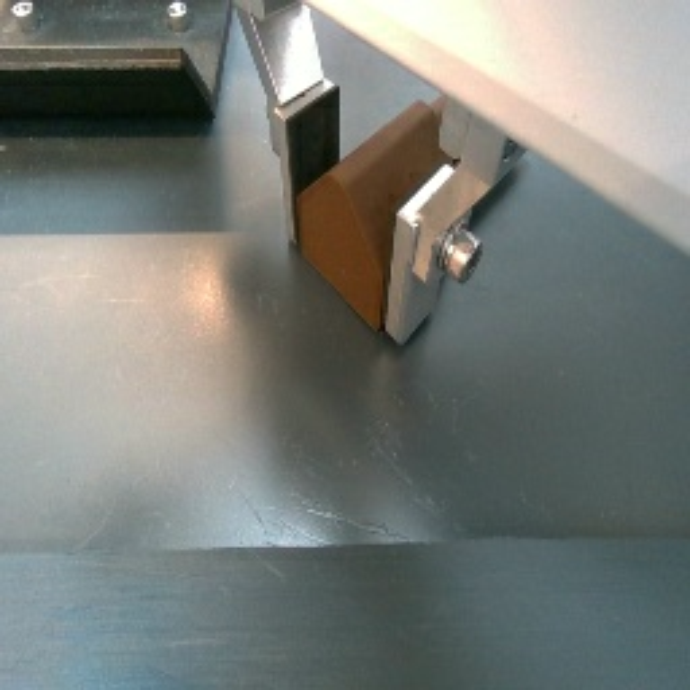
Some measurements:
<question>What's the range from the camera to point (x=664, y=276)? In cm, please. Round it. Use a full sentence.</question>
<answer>Looking through the camera, point (x=664, y=276) is about 16 cm away.</answer>
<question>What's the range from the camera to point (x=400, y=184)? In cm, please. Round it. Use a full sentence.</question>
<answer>Looking through the camera, point (x=400, y=184) is about 13 cm away.</answer>
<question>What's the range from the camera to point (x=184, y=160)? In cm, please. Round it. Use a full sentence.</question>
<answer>Looking through the camera, point (x=184, y=160) is about 18 cm away.</answer>
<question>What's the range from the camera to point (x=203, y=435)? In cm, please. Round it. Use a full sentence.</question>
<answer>Looking through the camera, point (x=203, y=435) is about 13 cm away.</answer>
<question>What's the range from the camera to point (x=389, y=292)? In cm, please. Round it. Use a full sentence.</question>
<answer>Looking through the camera, point (x=389, y=292) is about 13 cm away.</answer>
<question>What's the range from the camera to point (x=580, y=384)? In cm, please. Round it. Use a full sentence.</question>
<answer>Looking through the camera, point (x=580, y=384) is about 14 cm away.</answer>
